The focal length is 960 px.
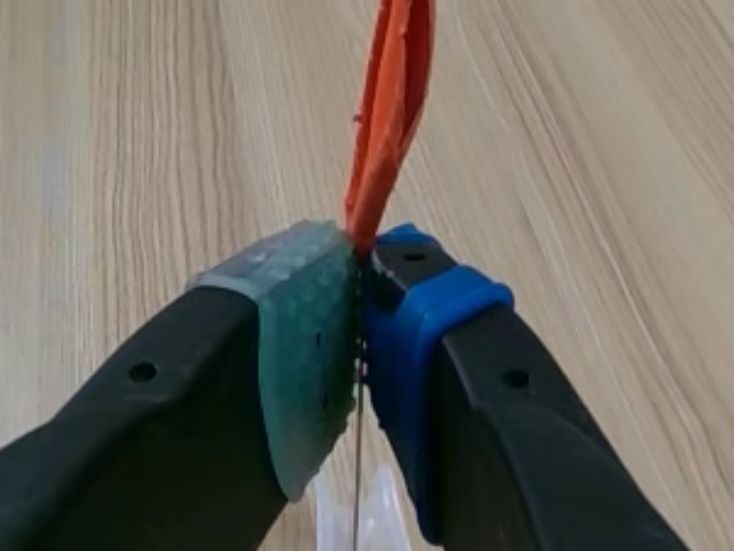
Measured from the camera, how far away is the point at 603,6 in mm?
644

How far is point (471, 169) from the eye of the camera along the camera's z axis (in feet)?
1.777

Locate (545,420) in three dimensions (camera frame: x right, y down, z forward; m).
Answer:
(0.015, 0.012, 0.082)

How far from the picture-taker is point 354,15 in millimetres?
630

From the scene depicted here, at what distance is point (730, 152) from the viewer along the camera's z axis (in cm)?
55.1

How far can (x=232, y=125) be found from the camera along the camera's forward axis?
0.563 meters

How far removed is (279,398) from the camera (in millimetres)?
107

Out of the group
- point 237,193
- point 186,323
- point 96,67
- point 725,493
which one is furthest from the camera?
point 96,67

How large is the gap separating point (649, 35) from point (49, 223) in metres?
0.395

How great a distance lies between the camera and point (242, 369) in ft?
0.321

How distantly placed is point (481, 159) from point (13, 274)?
25.7 centimetres

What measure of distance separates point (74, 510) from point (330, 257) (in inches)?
1.88

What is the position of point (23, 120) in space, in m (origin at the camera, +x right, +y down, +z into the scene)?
(-0.198, -0.090, 0.566)

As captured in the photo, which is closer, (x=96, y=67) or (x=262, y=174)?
(x=262, y=174)

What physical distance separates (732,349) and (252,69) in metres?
0.329

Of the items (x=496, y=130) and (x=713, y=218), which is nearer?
(x=713, y=218)

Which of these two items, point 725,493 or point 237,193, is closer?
point 725,493

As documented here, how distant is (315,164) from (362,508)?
0.214m

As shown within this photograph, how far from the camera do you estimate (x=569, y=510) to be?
0.071 m

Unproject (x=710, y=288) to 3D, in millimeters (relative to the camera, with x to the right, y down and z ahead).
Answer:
(179, 7, 485)

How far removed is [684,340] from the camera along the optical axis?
465 millimetres

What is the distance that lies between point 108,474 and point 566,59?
57.0 centimetres

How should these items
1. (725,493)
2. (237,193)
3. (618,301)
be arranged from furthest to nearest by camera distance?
(237,193) > (618,301) > (725,493)
